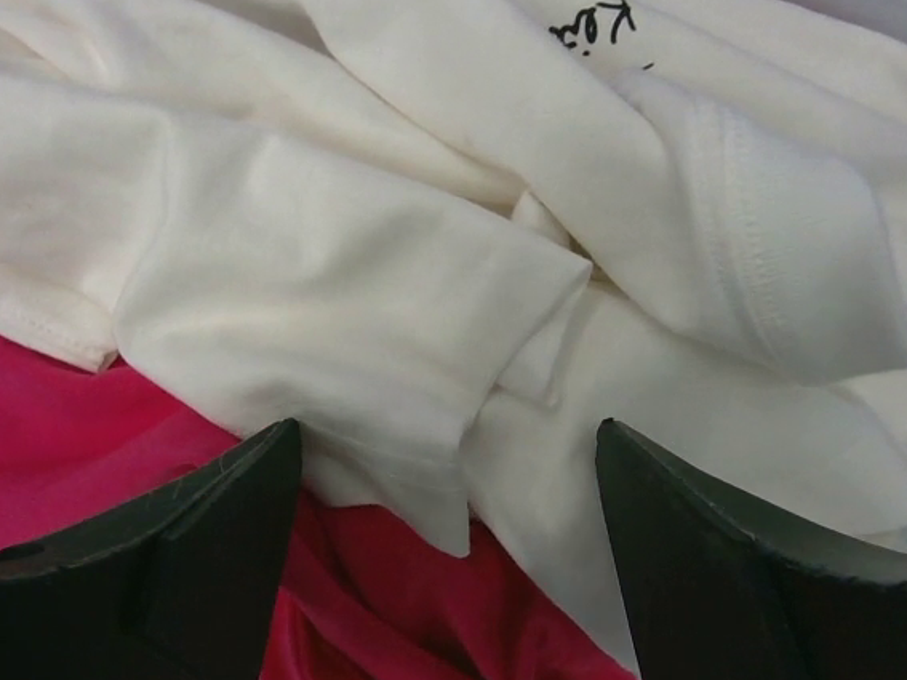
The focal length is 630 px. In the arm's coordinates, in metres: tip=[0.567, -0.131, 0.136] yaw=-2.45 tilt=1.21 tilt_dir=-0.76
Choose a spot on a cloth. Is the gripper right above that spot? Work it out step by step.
Cloth: at (400, 639)
Where the gripper would land: (448, 440)
Offset right in the picture: about -0.012 m
Offset up in the picture: about -0.044 m
Picture right, in the arm's axes = (cos(yaw), sin(yaw)) = (cos(-2.45), sin(-2.45)) = (-0.770, -0.638)
Picture up, in the arm's axes = (-sin(yaw), cos(yaw)) = (0.638, -0.770)
Move = offset right * picture right + offset up * picture up = -0.012 * (-0.770, -0.638) + (-0.044) * (0.638, -0.770) = (-0.019, 0.042) m
New position = tip + move = (0.567, -0.131) + (-0.019, 0.042) = (0.548, -0.089) m
Distance to move = sqrt((-0.019)^2 + 0.042^2) = 0.046 m
Lined up (within 0.02 m)? 0.046 >= 0.02, so no
